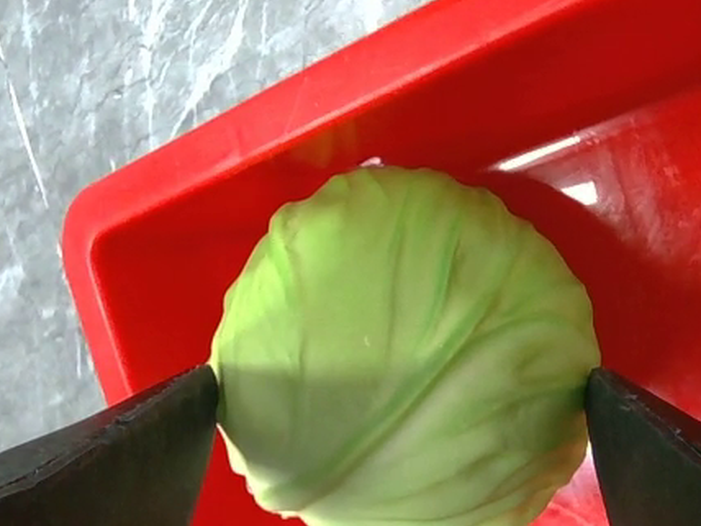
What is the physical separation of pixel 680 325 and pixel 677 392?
0.064 ft

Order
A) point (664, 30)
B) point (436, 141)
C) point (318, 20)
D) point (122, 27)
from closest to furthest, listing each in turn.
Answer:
1. point (664, 30)
2. point (436, 141)
3. point (318, 20)
4. point (122, 27)

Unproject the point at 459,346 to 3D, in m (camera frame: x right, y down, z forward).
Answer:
(0.022, 0.017, 0.130)

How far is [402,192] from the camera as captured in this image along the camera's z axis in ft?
0.487

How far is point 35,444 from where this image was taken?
102mm

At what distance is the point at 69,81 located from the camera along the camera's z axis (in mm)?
304

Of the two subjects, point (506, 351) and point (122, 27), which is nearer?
point (506, 351)

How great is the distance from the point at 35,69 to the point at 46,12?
2.6 cm

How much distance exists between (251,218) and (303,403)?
8.1 centimetres

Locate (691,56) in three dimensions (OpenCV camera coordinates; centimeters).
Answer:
(8.0, -4.8, 14.5)

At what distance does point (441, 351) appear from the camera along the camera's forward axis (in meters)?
0.130

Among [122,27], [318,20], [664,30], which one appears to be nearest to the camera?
[664,30]

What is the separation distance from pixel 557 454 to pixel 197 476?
7.8 cm

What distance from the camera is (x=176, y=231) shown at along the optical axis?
0.195 m

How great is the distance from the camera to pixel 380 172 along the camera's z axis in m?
0.156

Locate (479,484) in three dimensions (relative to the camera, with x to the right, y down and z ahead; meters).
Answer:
(0.027, 0.046, 0.129)

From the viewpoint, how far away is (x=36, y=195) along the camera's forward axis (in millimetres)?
328

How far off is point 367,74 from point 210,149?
0.148ft

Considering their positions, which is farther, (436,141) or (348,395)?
(436,141)

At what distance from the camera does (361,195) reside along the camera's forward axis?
14.9cm

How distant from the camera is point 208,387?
145 mm

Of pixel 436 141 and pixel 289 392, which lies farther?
pixel 436 141

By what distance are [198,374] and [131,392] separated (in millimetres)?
51
